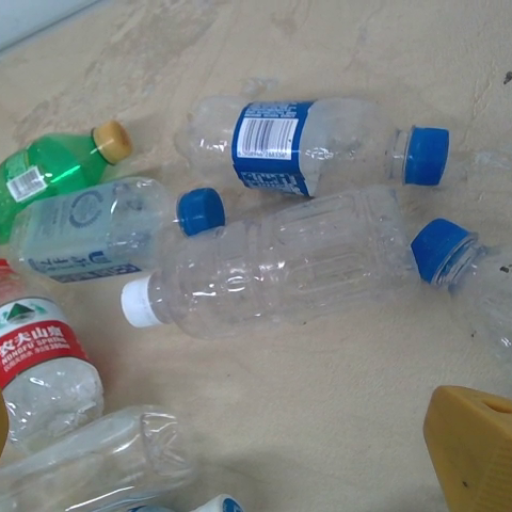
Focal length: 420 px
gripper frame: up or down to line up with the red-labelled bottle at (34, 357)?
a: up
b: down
b
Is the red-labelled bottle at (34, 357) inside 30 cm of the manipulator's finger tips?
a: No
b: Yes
b
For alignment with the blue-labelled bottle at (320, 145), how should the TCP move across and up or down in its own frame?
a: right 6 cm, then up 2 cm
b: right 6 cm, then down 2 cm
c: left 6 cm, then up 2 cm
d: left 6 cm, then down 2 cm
a
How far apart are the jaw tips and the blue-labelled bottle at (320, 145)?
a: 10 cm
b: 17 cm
b
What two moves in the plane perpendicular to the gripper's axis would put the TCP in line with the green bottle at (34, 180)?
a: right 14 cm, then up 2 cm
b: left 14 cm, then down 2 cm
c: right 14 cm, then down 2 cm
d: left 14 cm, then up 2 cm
b
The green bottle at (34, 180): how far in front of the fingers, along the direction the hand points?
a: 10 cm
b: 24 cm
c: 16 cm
b
